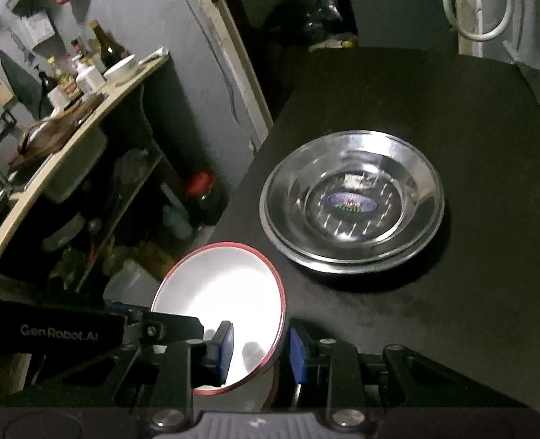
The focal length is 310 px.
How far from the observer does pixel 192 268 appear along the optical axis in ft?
0.577

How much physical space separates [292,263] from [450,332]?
0.477 ft

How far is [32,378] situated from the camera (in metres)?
0.676

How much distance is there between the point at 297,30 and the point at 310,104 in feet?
4.409

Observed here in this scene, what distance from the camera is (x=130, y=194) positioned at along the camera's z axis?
109.2cm

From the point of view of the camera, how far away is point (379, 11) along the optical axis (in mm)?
886

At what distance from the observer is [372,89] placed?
409 millimetres

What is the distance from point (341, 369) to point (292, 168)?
0.247 m

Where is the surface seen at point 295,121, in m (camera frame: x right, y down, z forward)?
(0.035, -0.134, 0.404)

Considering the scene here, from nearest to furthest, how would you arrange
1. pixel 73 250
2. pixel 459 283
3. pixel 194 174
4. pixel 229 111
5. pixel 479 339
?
pixel 479 339
pixel 459 283
pixel 73 250
pixel 229 111
pixel 194 174

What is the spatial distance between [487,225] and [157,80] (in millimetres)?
1146

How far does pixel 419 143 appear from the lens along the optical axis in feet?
1.032

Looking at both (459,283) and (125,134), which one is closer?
(459,283)

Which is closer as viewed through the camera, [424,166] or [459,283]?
[459,283]

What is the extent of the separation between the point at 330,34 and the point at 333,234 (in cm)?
158.0

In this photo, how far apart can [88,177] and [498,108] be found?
1150mm

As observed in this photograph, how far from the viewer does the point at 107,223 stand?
1019 millimetres

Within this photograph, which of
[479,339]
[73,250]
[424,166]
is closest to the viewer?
[479,339]

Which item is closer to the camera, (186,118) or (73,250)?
(73,250)

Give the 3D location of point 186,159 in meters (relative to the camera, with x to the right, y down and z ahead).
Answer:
(-0.382, -0.283, 1.367)

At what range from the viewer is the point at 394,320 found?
208mm

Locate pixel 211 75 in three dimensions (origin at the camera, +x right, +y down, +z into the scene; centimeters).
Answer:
(-19.7, -50.2, 96.8)

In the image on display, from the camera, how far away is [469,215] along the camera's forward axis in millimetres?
241
